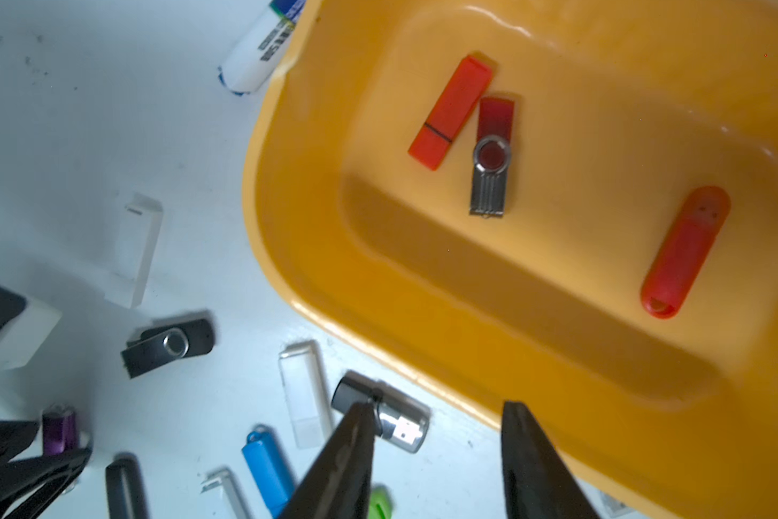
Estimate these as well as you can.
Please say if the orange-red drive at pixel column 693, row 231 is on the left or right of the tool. Right!
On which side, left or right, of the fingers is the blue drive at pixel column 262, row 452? Confirmed: left.
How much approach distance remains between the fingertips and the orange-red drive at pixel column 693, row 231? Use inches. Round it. About 3 inches along the axis.
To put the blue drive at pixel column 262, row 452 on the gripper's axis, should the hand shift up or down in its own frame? Move the gripper down.
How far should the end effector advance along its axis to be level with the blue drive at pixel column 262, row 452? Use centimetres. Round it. Approximately 6 centimetres.
